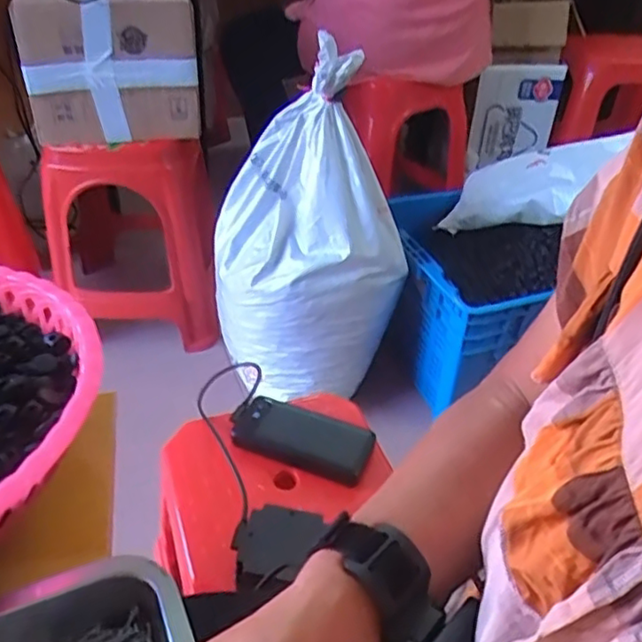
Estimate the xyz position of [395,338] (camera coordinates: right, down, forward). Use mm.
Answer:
(145, 33, 1248)

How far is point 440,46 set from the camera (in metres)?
1.510

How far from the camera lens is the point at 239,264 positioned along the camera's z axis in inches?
44.85

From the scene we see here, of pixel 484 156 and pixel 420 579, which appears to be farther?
pixel 484 156

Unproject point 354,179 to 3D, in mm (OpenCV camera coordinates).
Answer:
(55, -232, 1057)

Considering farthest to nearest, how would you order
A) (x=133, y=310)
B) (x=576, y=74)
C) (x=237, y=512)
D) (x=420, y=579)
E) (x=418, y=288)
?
(x=576, y=74) > (x=133, y=310) > (x=418, y=288) > (x=237, y=512) > (x=420, y=579)

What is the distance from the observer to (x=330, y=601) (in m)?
0.282

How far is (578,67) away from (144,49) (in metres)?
1.265

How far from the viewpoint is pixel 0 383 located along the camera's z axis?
414 millimetres

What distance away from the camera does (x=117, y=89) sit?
118.0 centimetres

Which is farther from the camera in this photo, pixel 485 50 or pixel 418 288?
pixel 485 50

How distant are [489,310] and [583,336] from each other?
77.9 cm

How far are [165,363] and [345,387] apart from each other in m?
0.418

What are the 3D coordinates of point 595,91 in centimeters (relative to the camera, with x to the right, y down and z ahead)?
(80.3, -67.0, 188.5)

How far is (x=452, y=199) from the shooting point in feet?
4.676

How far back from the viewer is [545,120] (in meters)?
1.865

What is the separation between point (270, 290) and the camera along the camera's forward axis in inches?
43.01

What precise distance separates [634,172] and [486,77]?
5.464ft

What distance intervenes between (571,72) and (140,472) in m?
1.563

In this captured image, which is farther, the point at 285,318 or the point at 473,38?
the point at 473,38

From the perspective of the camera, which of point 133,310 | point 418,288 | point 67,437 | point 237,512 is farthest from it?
point 133,310

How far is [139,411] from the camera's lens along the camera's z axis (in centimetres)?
133.6

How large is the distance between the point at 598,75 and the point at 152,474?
1.634 meters
